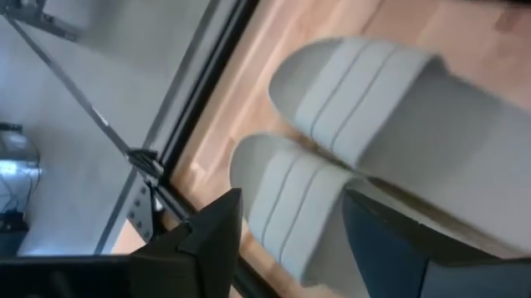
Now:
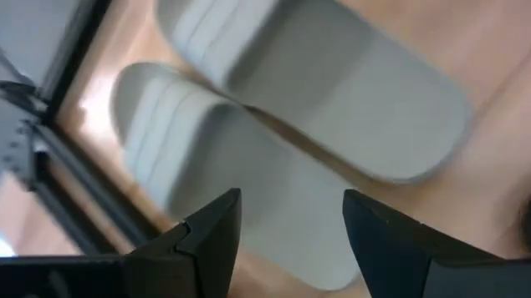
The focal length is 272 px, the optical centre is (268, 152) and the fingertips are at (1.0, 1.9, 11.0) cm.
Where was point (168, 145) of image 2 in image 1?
[300, 219]
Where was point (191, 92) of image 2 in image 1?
[318, 168]
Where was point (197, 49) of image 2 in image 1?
[325, 132]
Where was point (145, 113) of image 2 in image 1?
[272, 186]
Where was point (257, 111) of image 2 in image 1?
[380, 182]
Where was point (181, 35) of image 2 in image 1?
[305, 117]
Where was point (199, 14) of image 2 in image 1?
[322, 99]
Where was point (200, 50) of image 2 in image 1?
[328, 133]
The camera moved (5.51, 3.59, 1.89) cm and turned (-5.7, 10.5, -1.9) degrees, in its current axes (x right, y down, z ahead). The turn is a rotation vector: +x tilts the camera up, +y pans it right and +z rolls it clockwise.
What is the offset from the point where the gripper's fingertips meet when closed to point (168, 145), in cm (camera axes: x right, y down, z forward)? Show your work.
In image 1: (300, 219)
Lens distortion: small
With the camera's turn undone = (300, 219) rotated by (5.7, -10.5, 1.9) degrees = (248, 191)
Parallax in x = 248 - 168 = 80 px
Pixels from centre = 248 - 268 = -20 px
Depth = (focal length * move right - pixels from centre * move ahead) / parallax = (272 * 5.51 - (-20) * 1.89) / 80 = (1498.72 - (-37.8)) / 80 = 1536.52 / 80 = 19.2 cm
Right of the camera = (x - centre x) * depth / focal length = (168 - 268) * 19.2 / 272 = -7.1 cm
Down from the camera = (y - centre y) * depth / focal length = (145 - 152) * 19.2 / 272 = -0.5 cm
Offset = (right, down, depth) - fingertips = (-7.1, -0.5, 19.2) - (1.0, 1.9, 11.0) = (-8.1, -2.4, 8.2) cm
Is that point where the fingertips would close? no
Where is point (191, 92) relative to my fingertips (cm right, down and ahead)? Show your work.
In image 1: (318, 168)
Lens distortion: small
With the camera's turn undone = (318, 168) rotated by (5.7, -10.5, 1.9) degrees = (267, 142)
Parallax in x = 267 - 191 = 76 px
Pixels from centre = 267 - 268 = -1 px
Depth = (focal length * move right - pixels from centre * move ahead) / parallax = (272 * 5.51 - (-1) * 1.89) / 76 = (1498.72 - (-1.89)) / 76 = 1500.61 / 76 = 19.7 cm
Right of the camera = (x - centre x) * depth / focal length = (191 - 268) * 19.7 / 272 = -5.6 cm
Down from the camera = (y - centre y) * depth / focal length = (92 - 152) * 19.7 / 272 = -4.3 cm
Offset = (right, down, depth) - fingertips = (-5.6, -4.3, 19.7) - (1.0, 1.9, 11.0) = (-6.6, -6.2, 8.7) cm
Is that point where the fingertips would close? no
